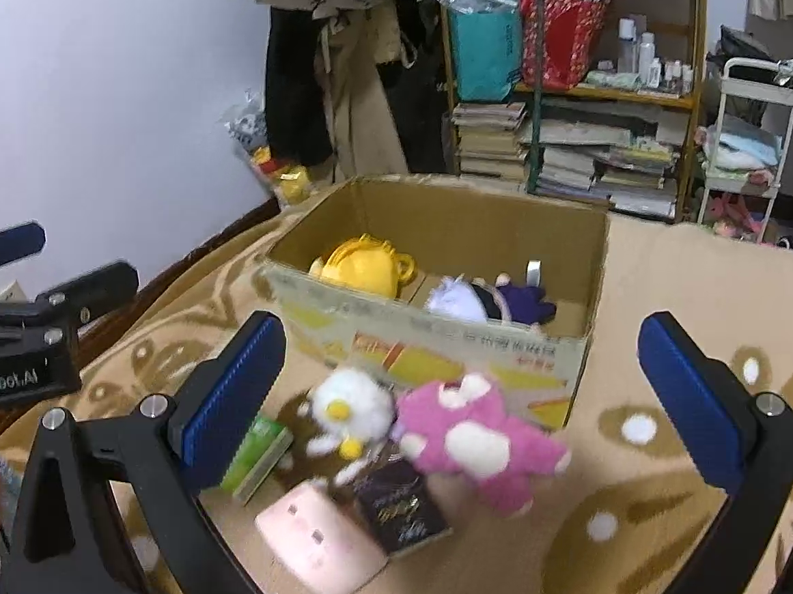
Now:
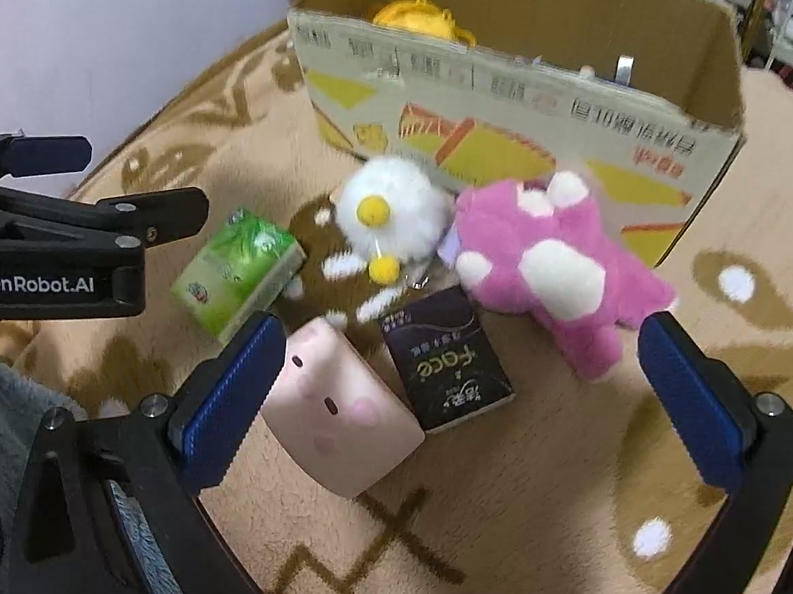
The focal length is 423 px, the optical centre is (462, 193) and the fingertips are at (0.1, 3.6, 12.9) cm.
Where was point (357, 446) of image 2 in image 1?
[339, 565]
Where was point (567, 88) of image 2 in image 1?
[457, 326]
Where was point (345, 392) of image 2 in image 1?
[327, 529]
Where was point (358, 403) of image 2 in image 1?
[337, 537]
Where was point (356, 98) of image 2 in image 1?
[320, 324]
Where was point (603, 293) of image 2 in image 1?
[509, 457]
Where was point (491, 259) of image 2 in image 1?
[424, 439]
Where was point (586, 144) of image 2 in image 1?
[481, 356]
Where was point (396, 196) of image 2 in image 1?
[354, 399]
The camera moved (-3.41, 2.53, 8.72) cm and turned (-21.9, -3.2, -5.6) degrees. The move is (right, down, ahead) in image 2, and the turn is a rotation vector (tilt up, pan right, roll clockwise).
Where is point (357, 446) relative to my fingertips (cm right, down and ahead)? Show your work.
In image 1: (339, 565)
Lens distortion: too large to triangulate
Depth by eye ≈ 14.1 cm
Right of the camera ≈ -4.1 cm
Down from the camera ≈ 9.9 cm
From the fingertips = (right, down, depth) − fingertips = (-4.1, 9.9, 14.1) − (0.1, 3.6, 12.9) = (-4.2, 6.3, 1.2) cm
If I closed now, would that point be between the fingertips? no
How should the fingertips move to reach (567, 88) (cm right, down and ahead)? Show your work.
In image 1: (457, 326)
Lens distortion: small
With the camera's turn undone = (457, 326) rotated by (21.9, 3.2, 5.6) degrees = (476, 160)
Shift in x = 476 − 567 = -91 px
Pixels from centre = 476 − 462 = 14 px
Depth = (focal length × move right − pixels from centre × move ahead) / shift = (423 × (-3.41) − 14 × 8.72) / (-91) = (-1442.43 − 122.08) / (-91) = -1564.51 / (-91) = 17.2 cm
Right of the camera ≈ 4.4 cm
Down from the camera ≈ -4.5 cm
From the fingertips = (right, down, depth) − fingertips = (4.4, -4.5, 17.2) − (0.1, 3.6, 12.9) = (4.3, -8.1, 4.3) cm
If I closed now, would that point be between the fingertips? no
